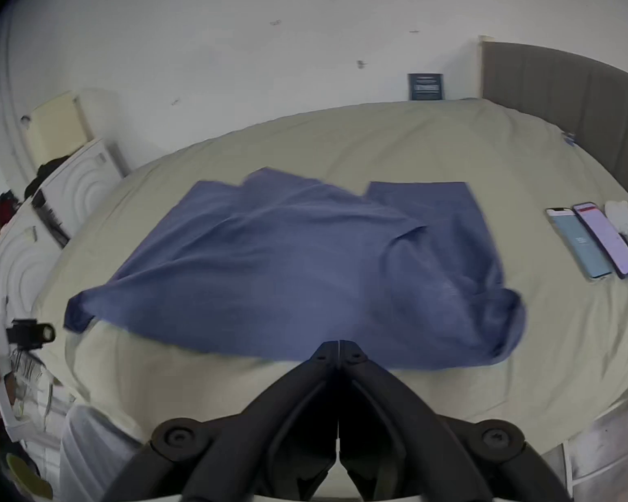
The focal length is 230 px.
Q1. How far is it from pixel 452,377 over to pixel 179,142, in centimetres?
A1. They're about 153.3 centimetres apart.

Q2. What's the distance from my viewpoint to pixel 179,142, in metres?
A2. Roughly 1.126 metres from the viewpoint.

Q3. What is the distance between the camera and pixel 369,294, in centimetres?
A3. Roughly 23.0 centimetres.

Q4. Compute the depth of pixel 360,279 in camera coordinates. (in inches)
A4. Its depth is about 9.6 inches.

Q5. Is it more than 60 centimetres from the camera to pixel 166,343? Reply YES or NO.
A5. NO

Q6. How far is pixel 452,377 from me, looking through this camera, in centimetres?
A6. 15.8 centimetres from the camera.

